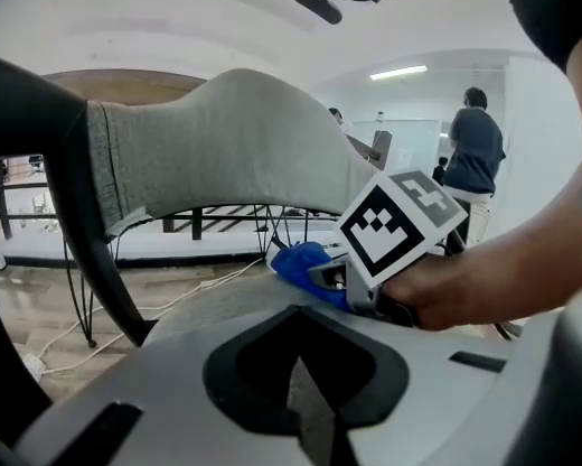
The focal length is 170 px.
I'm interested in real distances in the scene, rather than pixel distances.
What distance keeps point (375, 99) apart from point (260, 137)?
439.7 cm

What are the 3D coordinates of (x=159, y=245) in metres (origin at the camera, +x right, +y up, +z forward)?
(-0.741, -0.080, 0.824)

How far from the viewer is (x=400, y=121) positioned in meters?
2.830

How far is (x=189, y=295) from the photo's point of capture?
27.15 inches

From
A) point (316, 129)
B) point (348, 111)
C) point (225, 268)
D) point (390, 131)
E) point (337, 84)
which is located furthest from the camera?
point (348, 111)

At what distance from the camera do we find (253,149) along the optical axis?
269mm

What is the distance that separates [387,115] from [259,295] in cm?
440.3

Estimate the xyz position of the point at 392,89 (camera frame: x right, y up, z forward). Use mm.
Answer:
(2139, 3028, 2552)

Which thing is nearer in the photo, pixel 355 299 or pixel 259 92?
pixel 355 299

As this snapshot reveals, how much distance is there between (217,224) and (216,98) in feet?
7.731

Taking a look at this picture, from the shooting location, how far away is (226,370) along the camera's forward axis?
0.166ft

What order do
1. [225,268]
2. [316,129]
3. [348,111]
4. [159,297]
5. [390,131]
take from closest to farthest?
[316,129]
[159,297]
[225,268]
[390,131]
[348,111]

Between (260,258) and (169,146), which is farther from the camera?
(260,258)

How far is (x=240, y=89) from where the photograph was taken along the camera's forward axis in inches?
8.75

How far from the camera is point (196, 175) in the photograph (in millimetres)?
207

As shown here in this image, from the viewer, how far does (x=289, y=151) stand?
311 millimetres

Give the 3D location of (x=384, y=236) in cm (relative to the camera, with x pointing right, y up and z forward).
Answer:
(6.6, -0.3, 11.1)

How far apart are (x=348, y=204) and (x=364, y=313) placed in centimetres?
26.7

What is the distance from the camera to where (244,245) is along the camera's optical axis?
3.459ft

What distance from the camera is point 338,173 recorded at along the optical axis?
35.0 centimetres

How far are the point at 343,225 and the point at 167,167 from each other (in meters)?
0.196

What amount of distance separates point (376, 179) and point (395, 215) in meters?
0.030
